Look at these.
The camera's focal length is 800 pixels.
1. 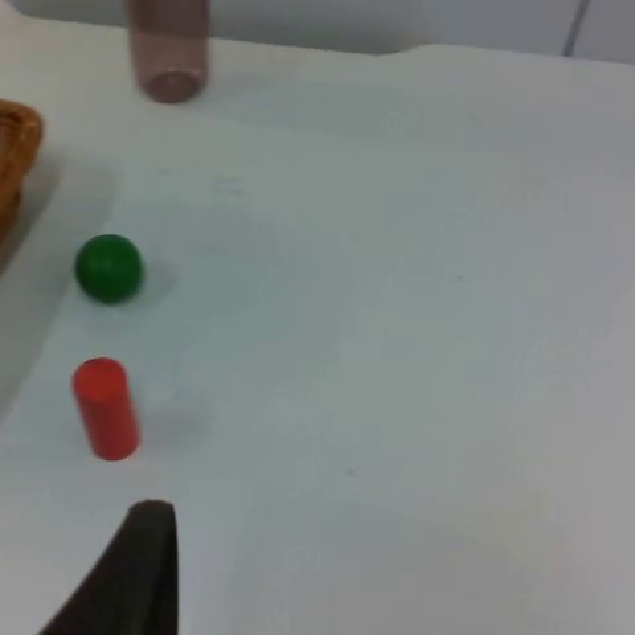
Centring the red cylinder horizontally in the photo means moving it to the right.
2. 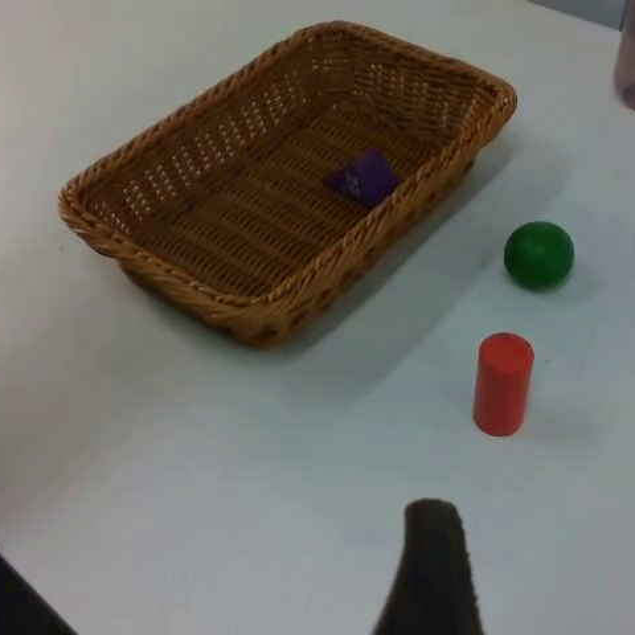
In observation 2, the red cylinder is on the right.
